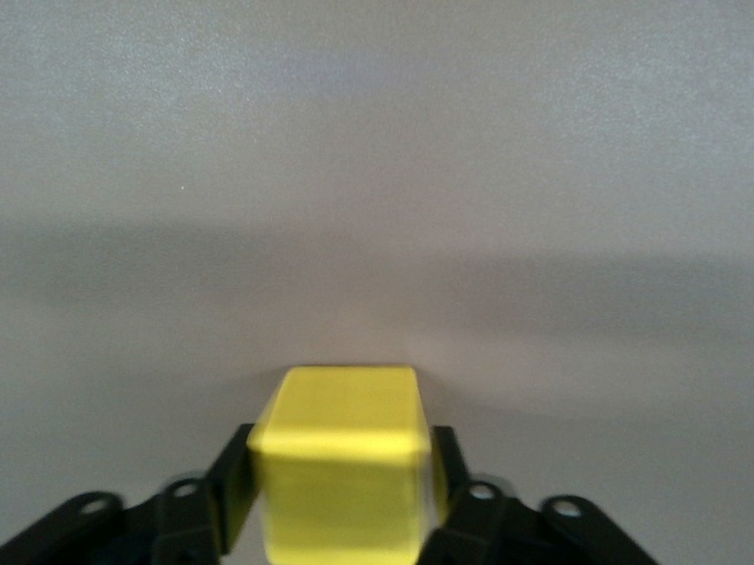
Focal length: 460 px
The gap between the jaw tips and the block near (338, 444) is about 3.7 centimeters.
